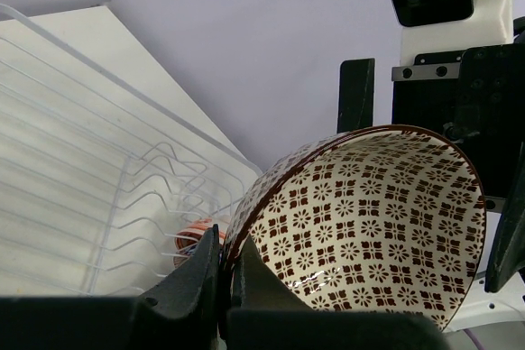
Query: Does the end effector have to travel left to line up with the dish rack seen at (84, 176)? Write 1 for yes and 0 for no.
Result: 1
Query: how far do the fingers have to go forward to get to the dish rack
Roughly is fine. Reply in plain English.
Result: Along the gripper's pointing direction, the dish rack lies ahead of the fingertips by 24 cm.
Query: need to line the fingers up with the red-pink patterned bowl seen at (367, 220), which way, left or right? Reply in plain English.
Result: The side of the gripper that the red-pink patterned bowl is on is the right.
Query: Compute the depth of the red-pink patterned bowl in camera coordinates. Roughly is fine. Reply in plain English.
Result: In camera coordinates, the red-pink patterned bowl has a depth of 18 cm.
